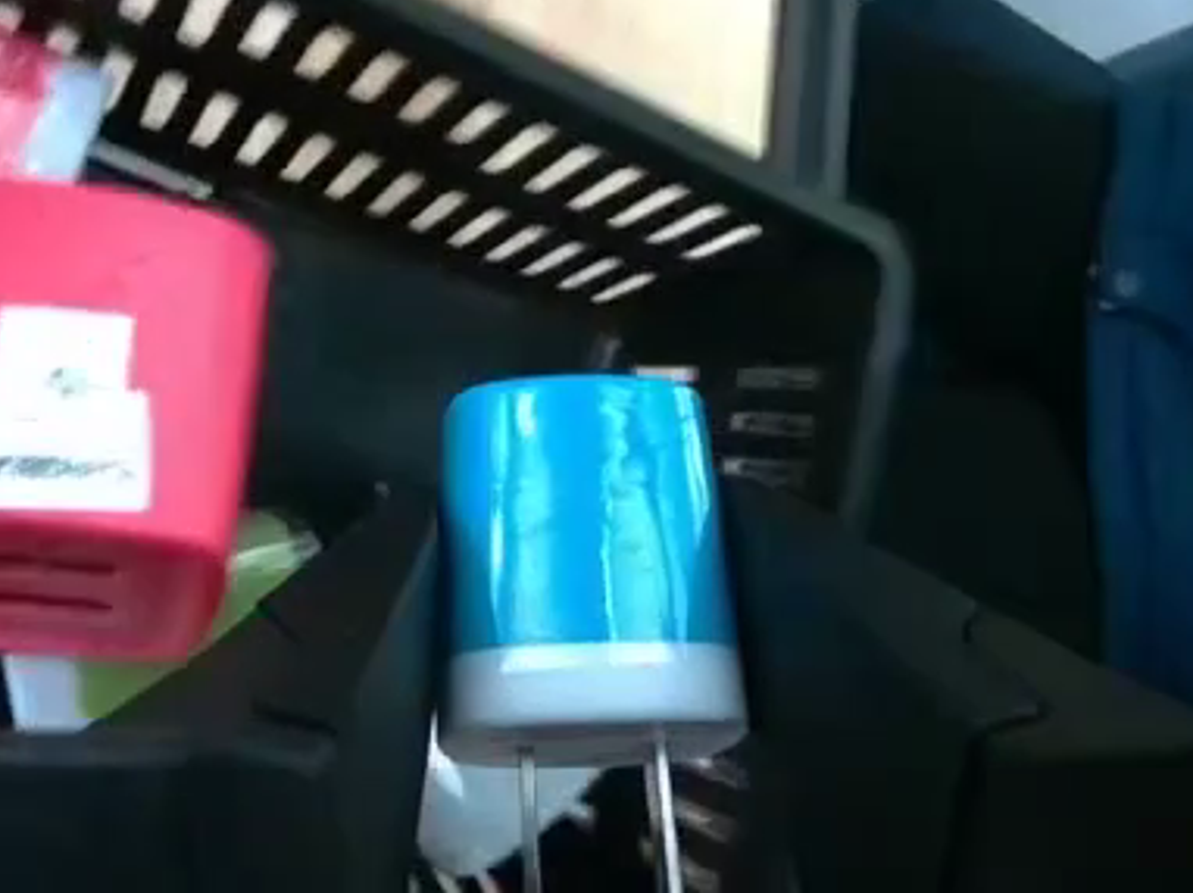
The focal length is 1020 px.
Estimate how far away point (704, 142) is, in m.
0.130
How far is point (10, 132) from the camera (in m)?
0.110
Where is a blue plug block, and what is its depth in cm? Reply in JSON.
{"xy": [579, 547], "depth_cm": 9.4}
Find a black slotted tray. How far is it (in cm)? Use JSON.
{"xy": [519, 176], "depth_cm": 13.8}
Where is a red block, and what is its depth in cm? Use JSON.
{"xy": [51, 457], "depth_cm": 8.8}
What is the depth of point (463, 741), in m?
0.094
